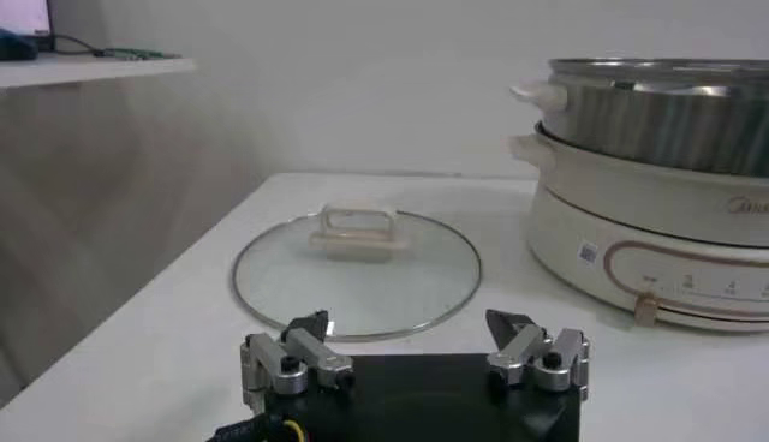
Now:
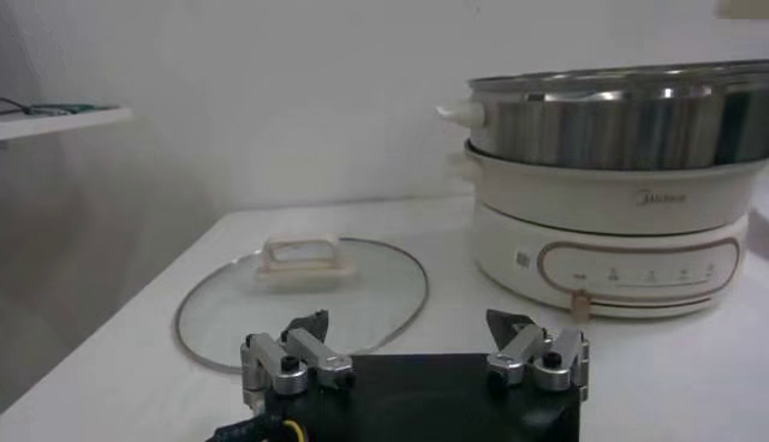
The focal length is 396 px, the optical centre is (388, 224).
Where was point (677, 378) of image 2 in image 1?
[747, 397]
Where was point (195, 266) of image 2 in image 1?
[246, 222]
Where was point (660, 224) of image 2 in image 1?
[752, 234]
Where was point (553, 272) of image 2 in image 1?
[620, 271]
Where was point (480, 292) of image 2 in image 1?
[535, 282]
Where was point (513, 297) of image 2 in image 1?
[572, 291]
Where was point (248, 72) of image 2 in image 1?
[310, 31]
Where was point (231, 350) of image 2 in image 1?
[288, 308]
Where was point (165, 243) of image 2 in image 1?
[212, 196]
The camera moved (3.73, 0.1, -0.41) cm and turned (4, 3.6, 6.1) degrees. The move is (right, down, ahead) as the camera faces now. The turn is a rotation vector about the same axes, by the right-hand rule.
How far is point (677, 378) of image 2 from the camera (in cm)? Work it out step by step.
Same point in image 1: (747, 397)
Lens distortion: small
Corrected for the turn = (747, 397) rotated by (-4, -3.6, -6.1) degrees = (730, 383)
Disparity in x = 730 - 677 = 53 px
Pixels from centre = 730 - 388 = 342 px
Depth = (focal length * move right - pixels from centre * move ahead) / disparity = (396 * 3.73 - 342 * (-0.41)) / 53 = (1477.08 - (-140.22)) / 53 = 1617.3 / 53 = 30.5 cm
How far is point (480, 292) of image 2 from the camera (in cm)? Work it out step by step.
Same point in image 1: (535, 282)
Lens distortion: small
Corrected for the turn = (535, 282) rotated by (-4, -3.6, -6.1) degrees = (515, 294)
Disparity in x = 515 - 480 = 35 px
Pixels from centre = 515 - 388 = 127 px
Depth = (focal length * move right - pixels from centre * move ahead) / disparity = (396 * 3.73 - 127 * (-0.41)) / 35 = (1477.08 - (-52.07)) / 35 = 1529.15 / 35 = 43.7 cm
